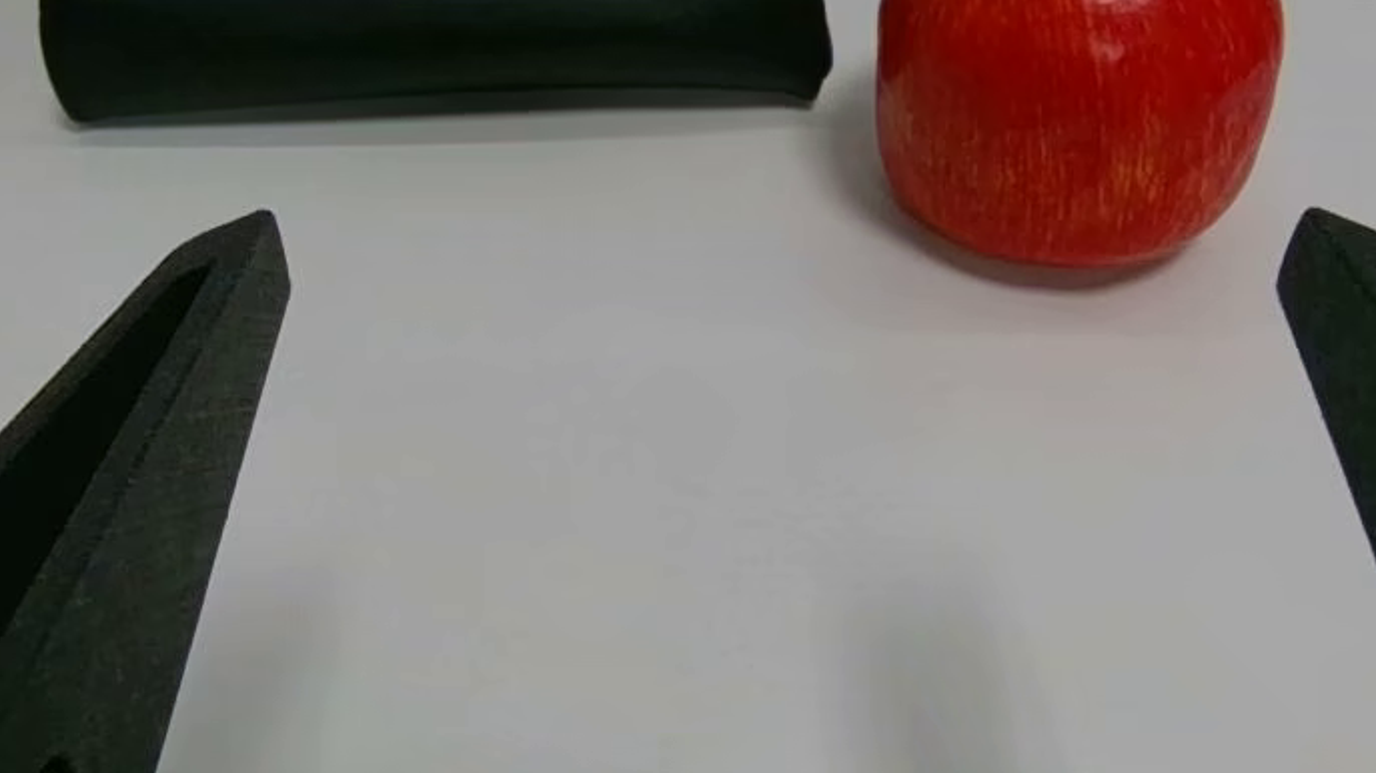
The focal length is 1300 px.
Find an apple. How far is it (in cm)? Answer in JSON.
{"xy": [1078, 61], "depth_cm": 23.0}
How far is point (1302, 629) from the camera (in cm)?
20.9
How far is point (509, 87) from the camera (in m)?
0.303
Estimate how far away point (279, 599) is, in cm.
21.5
